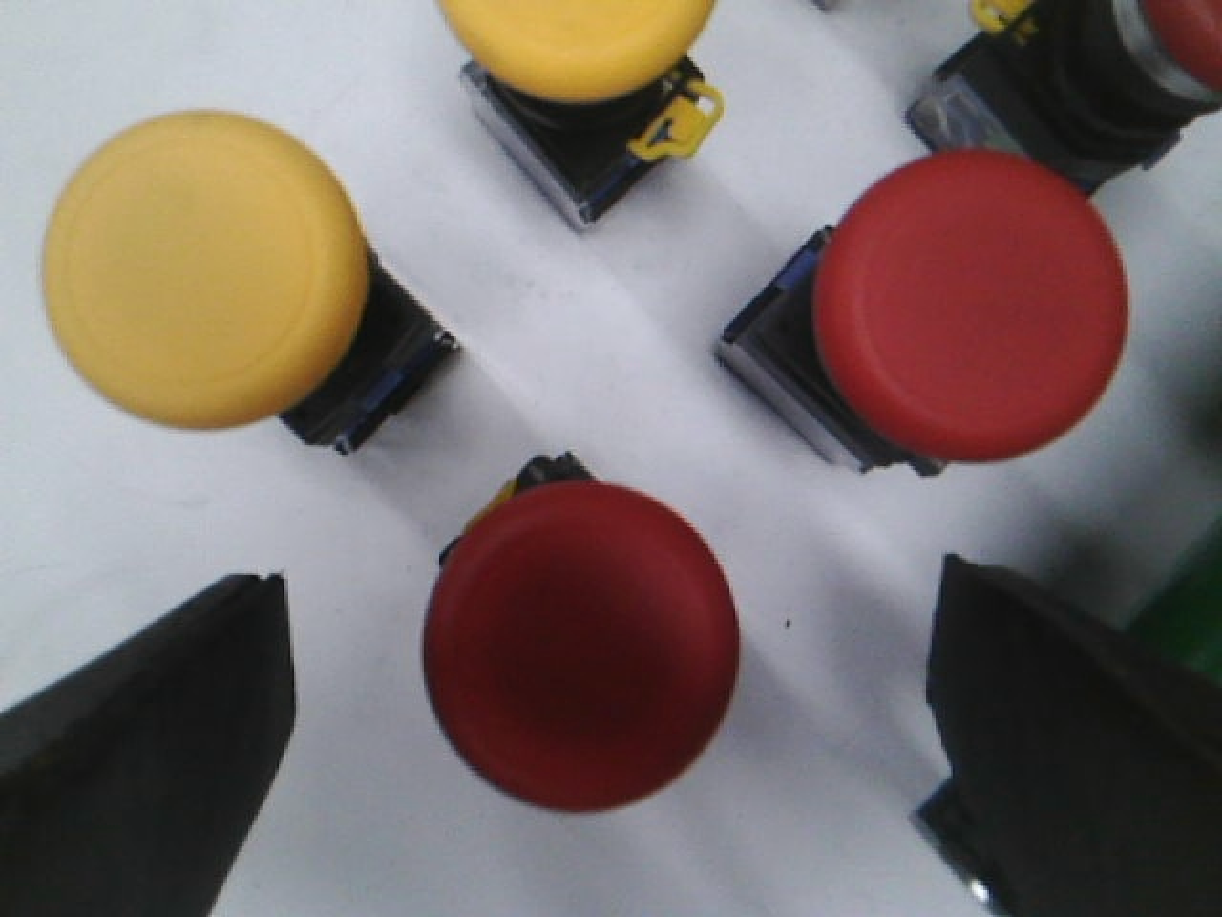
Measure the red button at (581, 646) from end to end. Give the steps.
Actual span ≈ 3.8 cm
Edges: (581, 482), (581, 809)
Span in pixels = 809 − 482 = 327 px
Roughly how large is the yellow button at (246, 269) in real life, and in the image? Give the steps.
Actual span ≈ 3.7 cm
Edges: (44, 269), (367, 269)
Span in pixels = 367 − 44 = 323 px
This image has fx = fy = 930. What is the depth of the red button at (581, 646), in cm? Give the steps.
Depth = focal length × actual span / span in pixels = 930 × 3.8 / 327 = 10.8 cm
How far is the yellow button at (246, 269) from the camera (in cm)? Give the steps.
Depth = focal length × actual span / span in pixels = 930 × 3.7 / 323 = 10.7 cm
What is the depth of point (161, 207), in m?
0.111
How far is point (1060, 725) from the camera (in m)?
0.082
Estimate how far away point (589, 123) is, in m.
0.149
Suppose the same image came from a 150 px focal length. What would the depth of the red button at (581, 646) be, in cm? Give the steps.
Depth = focal length × actual span / span in pixels = 150 × 3.8 / 327 = 1.7 cm
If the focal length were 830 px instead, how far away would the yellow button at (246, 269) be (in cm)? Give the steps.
Depth = focal length × actual span / span in pixels = 830 × 3.7 / 323 = 9.5 cm
